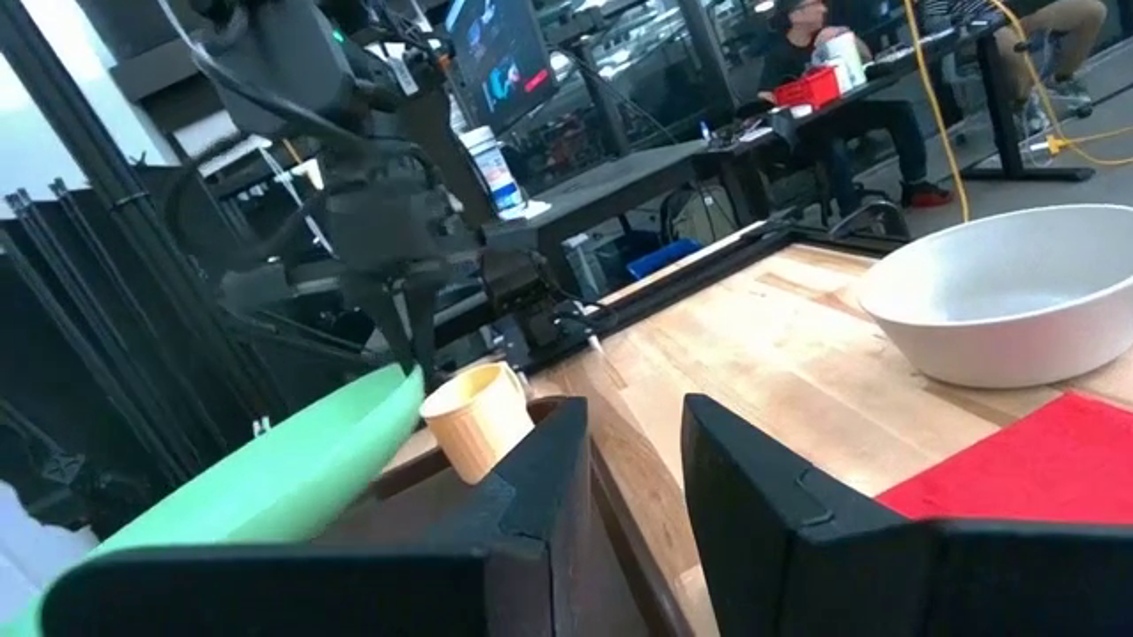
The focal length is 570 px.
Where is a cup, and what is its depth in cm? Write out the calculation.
Pixel: (473, 413)
Endpoints: (440, 448), (521, 387)
Size in pixels = √((521 − 440)² + (448 − 387)²) = 101 px
Real size ≈ 9.4 cm
Distance from the camera = focal length × real size ÷ size in pixels = 570 × 9.4 ÷ 101 = 53.0 cm
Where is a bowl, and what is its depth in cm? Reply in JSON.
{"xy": [997, 299], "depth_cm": 44.5}
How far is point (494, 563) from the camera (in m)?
0.039
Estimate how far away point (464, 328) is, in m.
1.141
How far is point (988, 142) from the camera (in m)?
3.438
